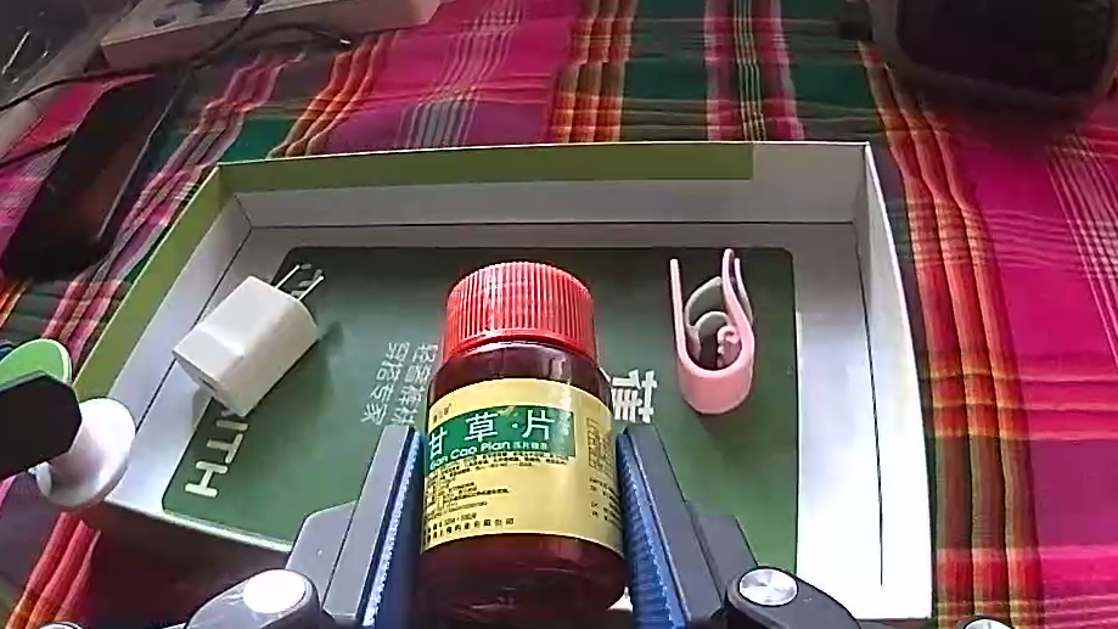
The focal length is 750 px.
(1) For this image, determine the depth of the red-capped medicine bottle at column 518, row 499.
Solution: Maybe 0.099 m.
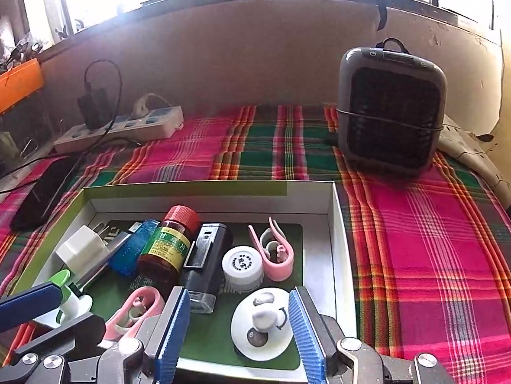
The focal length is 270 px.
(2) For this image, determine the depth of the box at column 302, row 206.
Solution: Maybe 0.218 m.
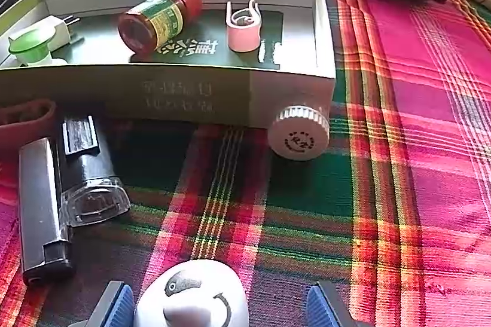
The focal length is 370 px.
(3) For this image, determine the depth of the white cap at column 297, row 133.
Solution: Maybe 0.152 m.
